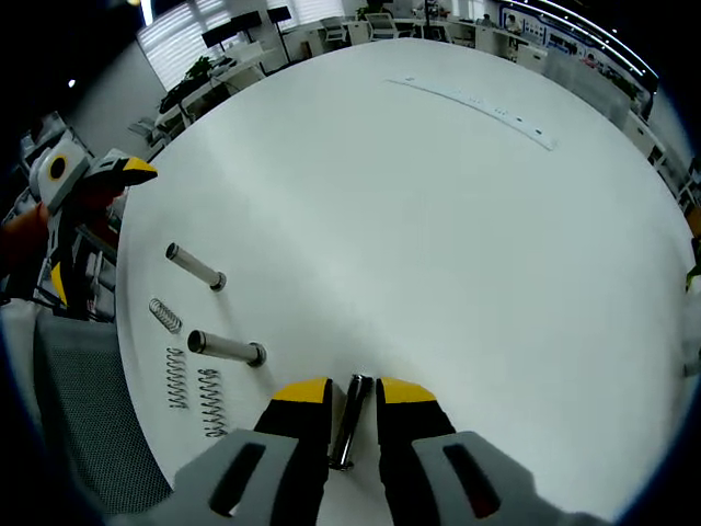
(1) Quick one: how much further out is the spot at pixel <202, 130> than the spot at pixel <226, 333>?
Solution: 0.224 metres
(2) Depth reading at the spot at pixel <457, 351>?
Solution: 0.121 metres
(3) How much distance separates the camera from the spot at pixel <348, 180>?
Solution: 0.193 metres
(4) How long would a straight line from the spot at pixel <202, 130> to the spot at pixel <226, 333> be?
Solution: 0.507 metres
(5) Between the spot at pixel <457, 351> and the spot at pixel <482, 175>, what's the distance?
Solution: 0.153 metres
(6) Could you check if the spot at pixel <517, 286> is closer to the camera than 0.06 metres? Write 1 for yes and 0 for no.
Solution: 0
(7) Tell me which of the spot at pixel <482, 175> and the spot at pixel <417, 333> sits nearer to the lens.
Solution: the spot at pixel <417, 333>
